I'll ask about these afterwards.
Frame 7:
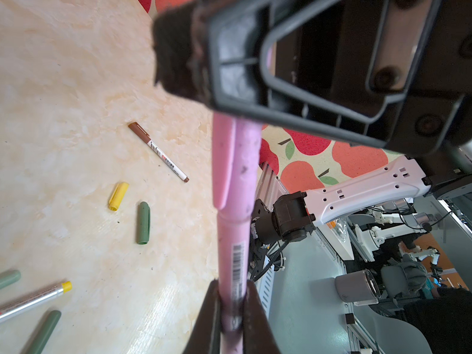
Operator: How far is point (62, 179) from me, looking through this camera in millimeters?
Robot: ~246 mm
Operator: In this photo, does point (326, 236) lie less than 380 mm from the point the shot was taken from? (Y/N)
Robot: N
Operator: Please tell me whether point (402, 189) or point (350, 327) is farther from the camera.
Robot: point (350, 327)
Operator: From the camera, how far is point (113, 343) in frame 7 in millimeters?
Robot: ~220 mm
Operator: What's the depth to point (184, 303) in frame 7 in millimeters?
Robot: ~299 mm
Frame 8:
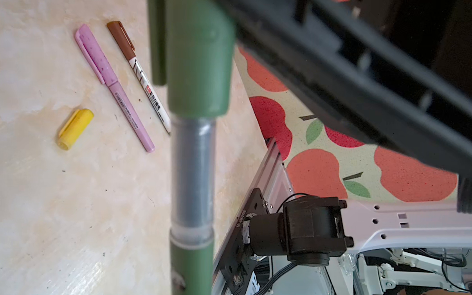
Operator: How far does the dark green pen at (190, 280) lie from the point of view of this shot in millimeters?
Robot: ~65 mm
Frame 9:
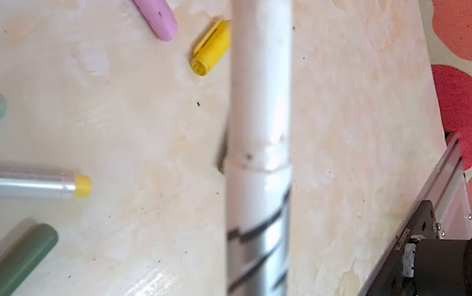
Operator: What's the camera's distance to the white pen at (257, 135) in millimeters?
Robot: ~54 mm
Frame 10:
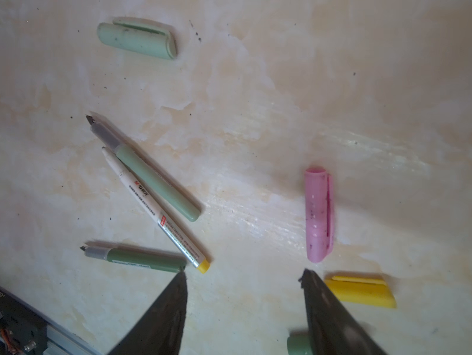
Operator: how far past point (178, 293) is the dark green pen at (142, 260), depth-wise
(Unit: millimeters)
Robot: ~102 mm
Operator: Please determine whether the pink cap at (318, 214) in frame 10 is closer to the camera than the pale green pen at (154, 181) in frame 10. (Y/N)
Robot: Y
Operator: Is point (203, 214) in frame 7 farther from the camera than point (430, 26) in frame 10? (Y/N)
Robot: Y
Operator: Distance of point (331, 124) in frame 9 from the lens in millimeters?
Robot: ~336 mm
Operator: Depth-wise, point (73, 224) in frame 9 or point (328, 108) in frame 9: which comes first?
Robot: point (73, 224) in frame 9
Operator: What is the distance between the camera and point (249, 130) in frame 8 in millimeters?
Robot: ~583 mm
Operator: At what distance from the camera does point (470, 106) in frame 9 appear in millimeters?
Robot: ~608 mm
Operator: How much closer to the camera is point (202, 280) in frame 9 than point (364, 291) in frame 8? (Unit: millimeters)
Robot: 990 mm
